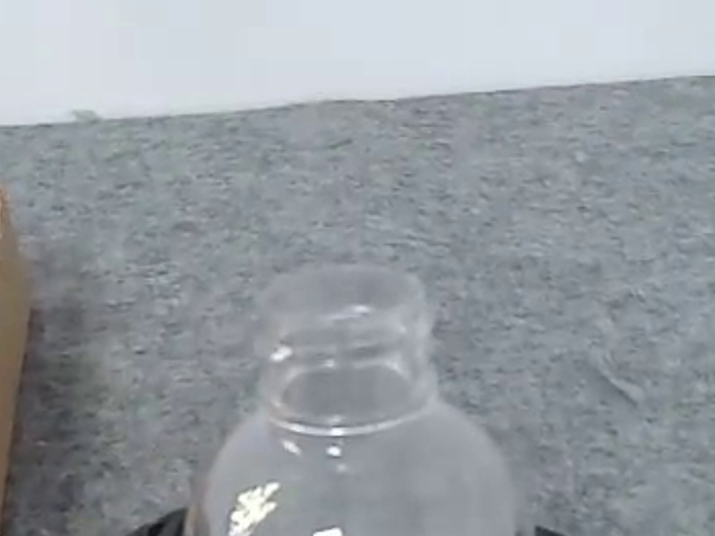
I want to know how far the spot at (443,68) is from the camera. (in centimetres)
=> 45.5 cm.
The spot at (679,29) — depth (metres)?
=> Roughly 0.459 m from the viewpoint.
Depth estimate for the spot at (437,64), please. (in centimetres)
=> I'd say 45.3 cm.
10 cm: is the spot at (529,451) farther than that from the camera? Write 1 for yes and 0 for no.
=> 1
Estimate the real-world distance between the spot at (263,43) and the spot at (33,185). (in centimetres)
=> ~12.4 cm
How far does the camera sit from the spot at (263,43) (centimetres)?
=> 43.9 cm.
